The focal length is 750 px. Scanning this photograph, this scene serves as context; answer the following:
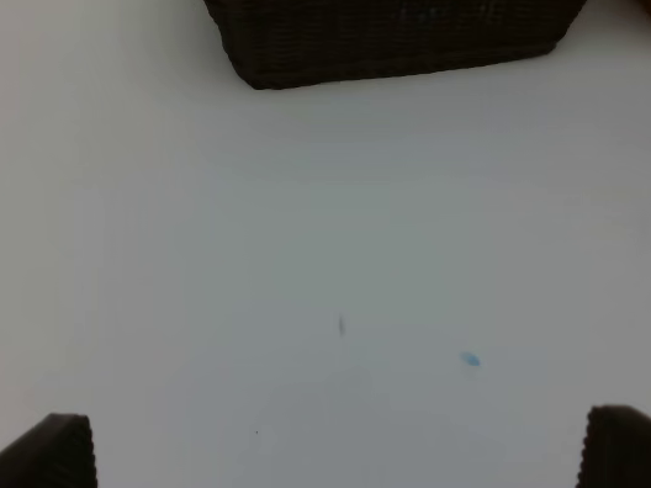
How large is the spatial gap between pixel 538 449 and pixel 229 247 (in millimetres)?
209

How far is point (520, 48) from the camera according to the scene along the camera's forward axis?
1.836 ft

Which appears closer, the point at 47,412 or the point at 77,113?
the point at 47,412

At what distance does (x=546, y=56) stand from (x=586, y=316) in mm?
246

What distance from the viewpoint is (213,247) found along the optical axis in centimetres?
45.6

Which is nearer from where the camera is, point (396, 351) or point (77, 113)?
point (396, 351)

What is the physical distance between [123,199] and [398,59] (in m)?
0.220

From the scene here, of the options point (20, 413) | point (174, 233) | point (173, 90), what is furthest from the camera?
point (173, 90)

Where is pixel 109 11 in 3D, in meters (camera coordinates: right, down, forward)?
(-0.176, -0.189, 0.615)

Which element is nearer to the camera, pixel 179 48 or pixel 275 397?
pixel 275 397

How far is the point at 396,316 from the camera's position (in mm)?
425

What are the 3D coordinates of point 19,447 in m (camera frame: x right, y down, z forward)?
(-0.043, 0.029, 0.105)

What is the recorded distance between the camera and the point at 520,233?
1.535ft

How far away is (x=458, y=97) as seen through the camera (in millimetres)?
553

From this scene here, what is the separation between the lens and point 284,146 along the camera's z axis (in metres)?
0.517

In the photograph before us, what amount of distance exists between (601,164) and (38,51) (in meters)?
0.422

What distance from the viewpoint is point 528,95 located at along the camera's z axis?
55.7 cm

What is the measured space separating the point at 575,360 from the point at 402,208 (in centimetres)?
14.1

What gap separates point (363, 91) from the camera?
55.6 centimetres

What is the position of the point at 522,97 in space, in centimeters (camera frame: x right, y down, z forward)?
(14.4, -10.7, 55.5)

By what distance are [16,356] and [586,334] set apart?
31.2 cm

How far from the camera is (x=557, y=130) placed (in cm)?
53.2

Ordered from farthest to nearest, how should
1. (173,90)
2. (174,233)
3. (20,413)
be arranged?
(173,90) > (174,233) > (20,413)
